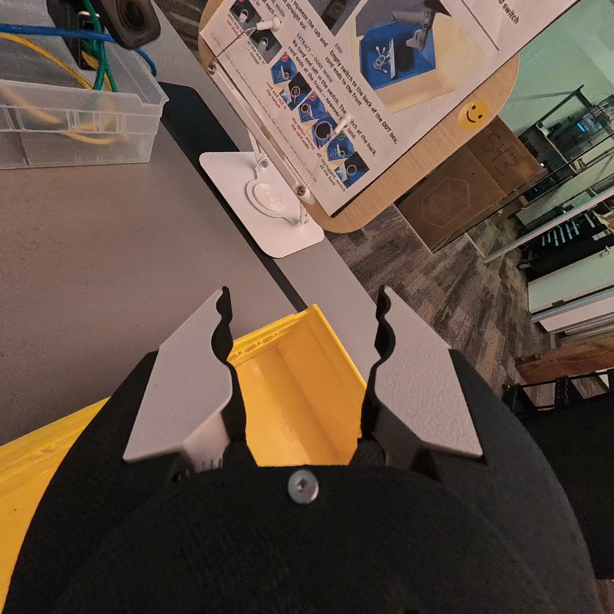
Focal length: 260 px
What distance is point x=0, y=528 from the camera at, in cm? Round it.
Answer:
18 centimetres
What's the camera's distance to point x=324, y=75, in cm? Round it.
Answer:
29 centimetres
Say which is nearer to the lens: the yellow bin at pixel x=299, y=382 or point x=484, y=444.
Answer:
point x=484, y=444
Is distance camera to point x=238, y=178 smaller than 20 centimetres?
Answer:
no
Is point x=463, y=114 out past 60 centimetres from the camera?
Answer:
no
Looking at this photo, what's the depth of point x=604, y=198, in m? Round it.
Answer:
2.50 metres
